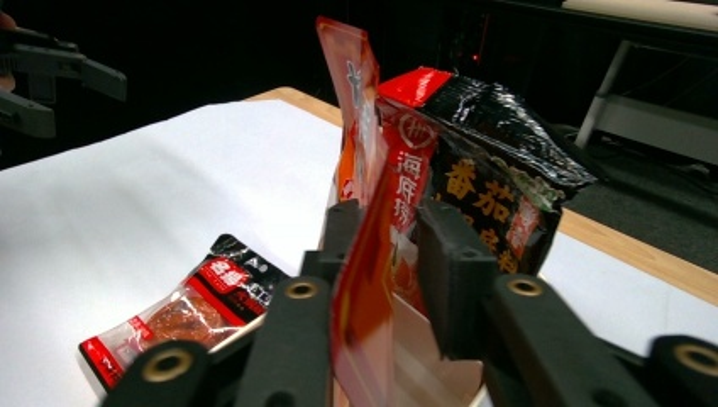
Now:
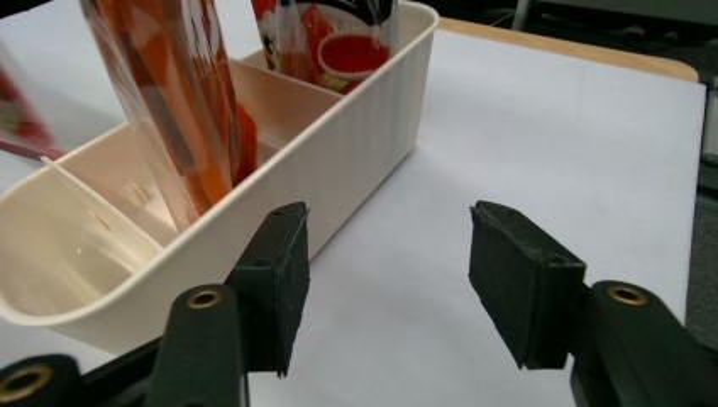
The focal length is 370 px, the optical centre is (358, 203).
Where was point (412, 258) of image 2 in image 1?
out of view
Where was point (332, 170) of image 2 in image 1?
out of view
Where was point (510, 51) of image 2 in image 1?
[592, 257]
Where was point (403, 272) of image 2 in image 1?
out of view
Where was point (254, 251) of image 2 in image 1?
on the gripper
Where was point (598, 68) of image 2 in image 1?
[682, 298]
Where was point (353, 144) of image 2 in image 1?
out of view
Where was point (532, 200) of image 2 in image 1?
out of view
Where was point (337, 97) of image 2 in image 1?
hidden
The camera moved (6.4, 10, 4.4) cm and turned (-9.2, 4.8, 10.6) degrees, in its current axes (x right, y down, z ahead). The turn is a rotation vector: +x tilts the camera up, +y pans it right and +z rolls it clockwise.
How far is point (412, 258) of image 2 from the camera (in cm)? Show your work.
In image 1: out of view, so can't triangulate
Estimated depth ≈ 21.3 cm
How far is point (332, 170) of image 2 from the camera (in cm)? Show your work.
In image 1: out of view, so can't triangulate
Estimated depth ≈ 17.7 cm
